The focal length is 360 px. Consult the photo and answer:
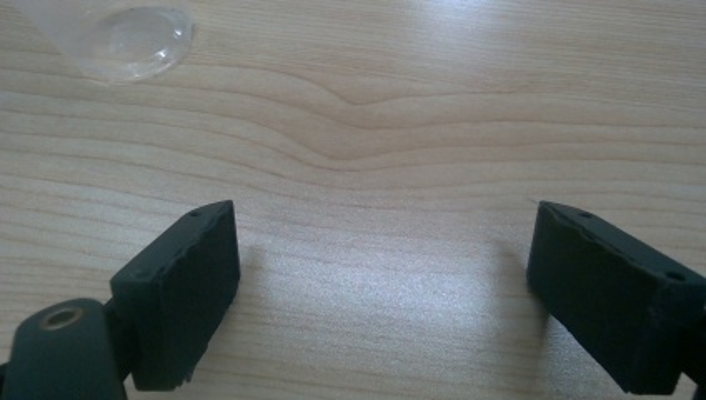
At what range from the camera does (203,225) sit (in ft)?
0.253

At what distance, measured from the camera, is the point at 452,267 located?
0.103m

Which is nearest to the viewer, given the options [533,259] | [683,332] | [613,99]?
[683,332]

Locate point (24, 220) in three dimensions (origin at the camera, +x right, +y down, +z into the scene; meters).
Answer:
(-0.100, 0.006, 0.110)

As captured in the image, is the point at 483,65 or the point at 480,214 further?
the point at 483,65

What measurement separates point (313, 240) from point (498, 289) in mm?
54

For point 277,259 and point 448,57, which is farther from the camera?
point 448,57

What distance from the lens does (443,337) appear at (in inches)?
3.71

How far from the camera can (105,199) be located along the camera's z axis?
0.113 m

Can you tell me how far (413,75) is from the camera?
0.454 ft

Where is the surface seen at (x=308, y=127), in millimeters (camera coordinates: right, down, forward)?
(-15, -26, 127)

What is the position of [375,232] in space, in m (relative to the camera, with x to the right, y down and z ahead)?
(0.007, 0.009, 0.108)

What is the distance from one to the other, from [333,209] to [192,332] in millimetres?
54

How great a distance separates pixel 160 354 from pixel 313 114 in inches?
3.56

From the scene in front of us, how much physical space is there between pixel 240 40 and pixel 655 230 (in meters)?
0.162

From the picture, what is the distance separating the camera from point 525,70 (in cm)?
14.0

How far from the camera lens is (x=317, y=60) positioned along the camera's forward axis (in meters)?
0.142

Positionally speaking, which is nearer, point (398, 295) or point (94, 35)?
point (398, 295)

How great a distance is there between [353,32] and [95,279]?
12.8 cm

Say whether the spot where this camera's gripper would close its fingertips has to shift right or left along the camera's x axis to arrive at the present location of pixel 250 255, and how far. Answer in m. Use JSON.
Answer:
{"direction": "left", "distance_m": 0.038}

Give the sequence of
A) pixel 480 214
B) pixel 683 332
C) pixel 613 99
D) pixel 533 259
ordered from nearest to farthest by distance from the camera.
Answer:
1. pixel 683 332
2. pixel 533 259
3. pixel 480 214
4. pixel 613 99

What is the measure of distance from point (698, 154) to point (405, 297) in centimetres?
11.3

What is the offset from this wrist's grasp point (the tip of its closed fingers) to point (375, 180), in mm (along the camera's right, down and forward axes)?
(-1, -15, 4)

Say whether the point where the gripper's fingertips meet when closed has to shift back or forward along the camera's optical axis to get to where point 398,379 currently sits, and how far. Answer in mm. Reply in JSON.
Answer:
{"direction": "back", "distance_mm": 23}

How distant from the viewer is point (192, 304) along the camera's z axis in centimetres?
7.0

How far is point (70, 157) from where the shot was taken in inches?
4.75

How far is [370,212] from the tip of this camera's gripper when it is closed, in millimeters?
6
